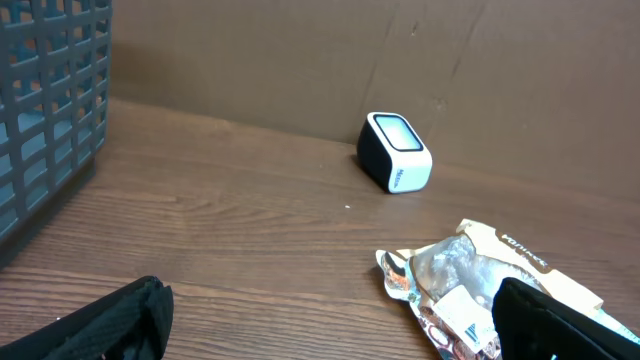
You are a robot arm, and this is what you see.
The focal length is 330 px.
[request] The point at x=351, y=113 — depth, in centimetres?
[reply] 61.3 cm
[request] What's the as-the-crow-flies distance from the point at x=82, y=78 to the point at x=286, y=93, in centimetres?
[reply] 34.7 cm
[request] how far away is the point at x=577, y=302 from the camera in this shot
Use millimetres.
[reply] 313 mm
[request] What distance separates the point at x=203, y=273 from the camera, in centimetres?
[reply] 29.7 cm
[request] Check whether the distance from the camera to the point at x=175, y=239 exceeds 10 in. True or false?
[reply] true
